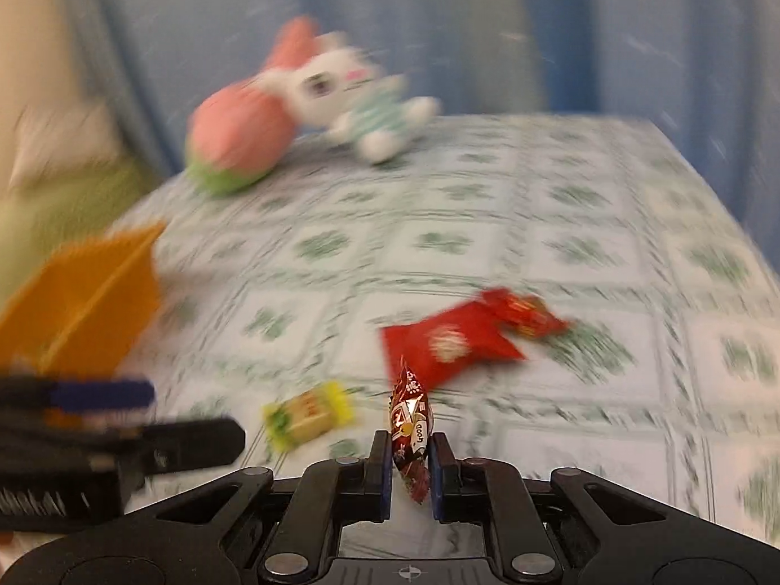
Q: If the red snack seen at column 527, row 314 should be pushed toward the white bunny plush, do the fingers go on its left or right side in the camera image? Answer in JSON.
A: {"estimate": "right"}
Q: Would the red-brown snack packet seen at column 408, row 405 need a longer hook than the white bunny plush to pull it in to the camera? Answer in JSON.
A: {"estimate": "no"}
Q: Suppose the image were accidentally flipped top-to-bottom. On which side of centre would the orange plastic tray seen at column 64, row 306 then be, left or right? Answer in JSON.
A: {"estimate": "left"}
Q: Going from the top of the image toward the bottom, which do you get to later: the red-brown snack packet seen at column 408, row 405 or the red snack? Answer in JSON.
A: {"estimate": "the red-brown snack packet"}
Q: If the camera moved only as far as the red snack is away, would it still fall short of the white bunny plush? Answer in JSON.
A: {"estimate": "yes"}
Q: If the red snack slides right in the image, does the sideways gap between it and the white bunny plush get smaller? Answer in JSON.
A: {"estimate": "no"}
